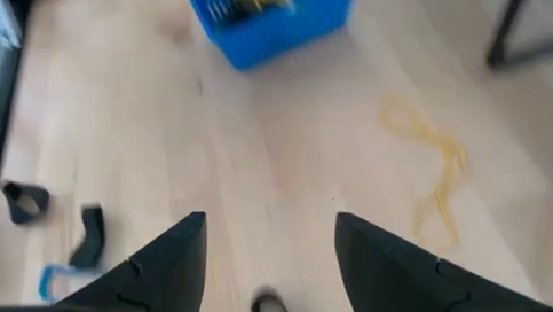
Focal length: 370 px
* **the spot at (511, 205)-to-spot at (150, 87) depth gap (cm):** 12.0
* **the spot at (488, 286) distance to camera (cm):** 6.7
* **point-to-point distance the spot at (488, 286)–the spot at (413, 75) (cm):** 31.1
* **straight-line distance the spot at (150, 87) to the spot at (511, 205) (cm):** 34.3
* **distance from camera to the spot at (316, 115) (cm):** 34.3
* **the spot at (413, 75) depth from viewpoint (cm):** 35.0
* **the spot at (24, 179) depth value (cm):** 35.9
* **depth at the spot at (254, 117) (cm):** 35.3
